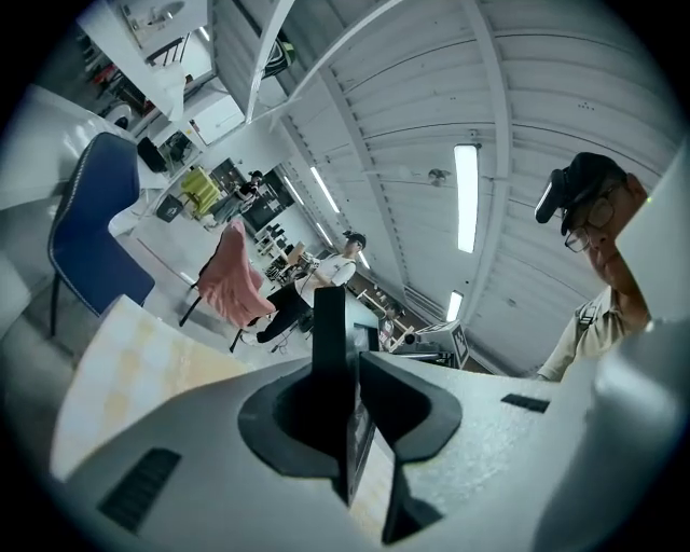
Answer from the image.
The camera's distance to the surface at column 244, row 281 comes out to 1.1 meters.
Of the surface at column 411, row 195 and the surface at column 481, row 216, the more distant from the viewpoint is the surface at column 411, row 195.
From the camera's viewpoint, the farther of the surface at column 232, row 314 and the surface at column 274, row 265 is the surface at column 274, row 265.
Between the surface at column 475, row 197 and the surface at column 414, row 289, the one more in the foreground is the surface at column 475, row 197.
Measured in 3D, the distance from the surface at column 232, row 314 to the surface at column 274, row 265 is 3.8 meters.
